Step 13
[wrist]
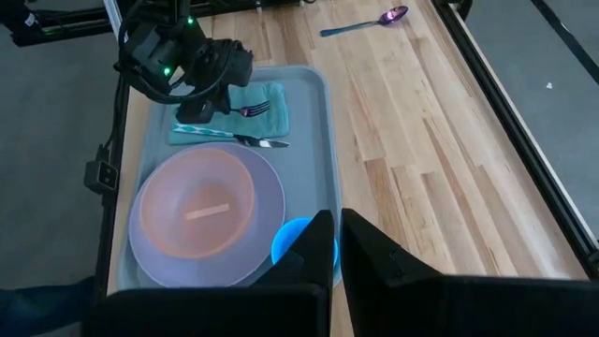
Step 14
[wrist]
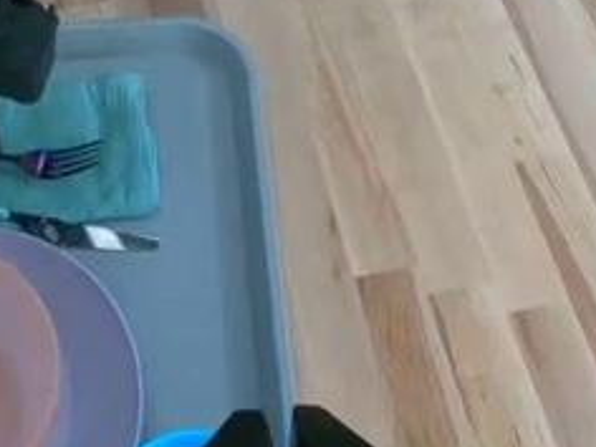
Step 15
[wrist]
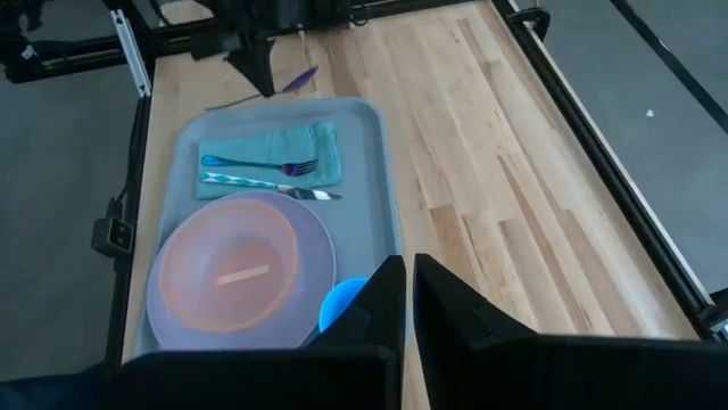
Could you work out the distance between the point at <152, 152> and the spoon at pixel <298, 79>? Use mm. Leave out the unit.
296
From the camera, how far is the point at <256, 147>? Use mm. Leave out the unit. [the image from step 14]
589
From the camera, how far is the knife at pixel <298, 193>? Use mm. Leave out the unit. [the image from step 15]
574
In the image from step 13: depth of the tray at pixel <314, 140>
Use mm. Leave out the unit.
566
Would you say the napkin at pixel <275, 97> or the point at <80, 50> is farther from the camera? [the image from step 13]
point at <80, 50>
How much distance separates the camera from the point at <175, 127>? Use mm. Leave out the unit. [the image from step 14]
607
